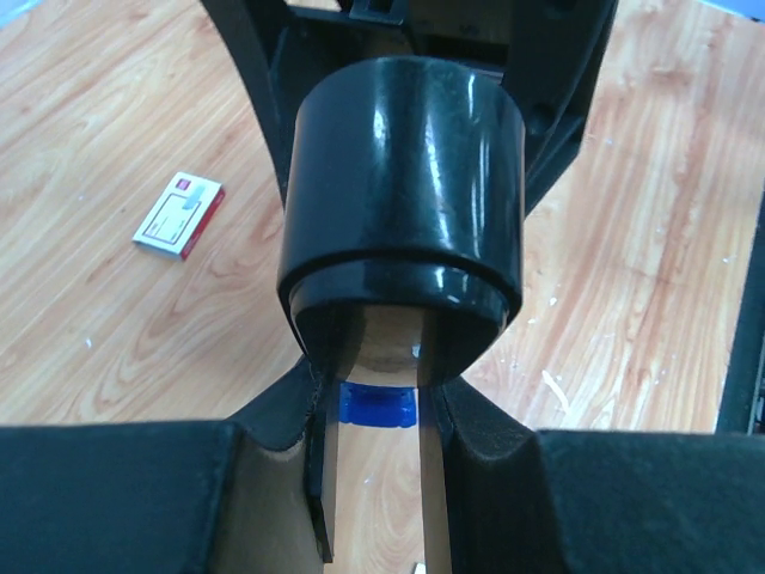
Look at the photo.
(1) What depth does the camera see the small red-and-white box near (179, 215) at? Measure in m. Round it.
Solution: around 0.35 metres
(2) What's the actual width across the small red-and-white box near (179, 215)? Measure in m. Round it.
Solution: around 0.04 metres
